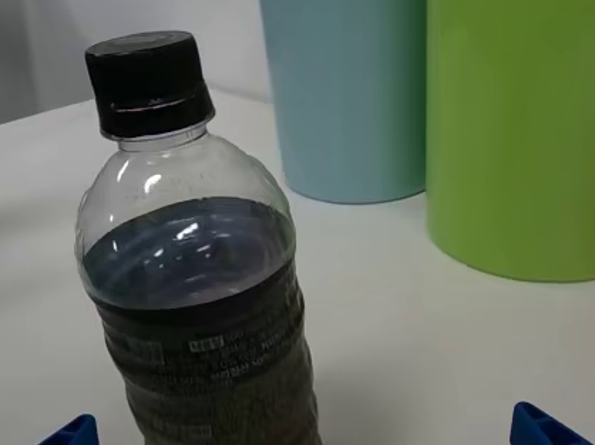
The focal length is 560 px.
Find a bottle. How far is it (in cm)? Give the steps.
Location: (190, 267)
Edges: (98, 312), (293, 263)
Apparent size = √((293 - 98)² + (312 - 263)²) = 201 px
Actual size ≈ 6.0 cm
Depth = focal length × actual size / apparent size = 560 × 6.0 / 201 = 16.7 cm
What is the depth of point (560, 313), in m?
0.32
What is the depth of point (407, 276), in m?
0.37
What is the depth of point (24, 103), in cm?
136.6
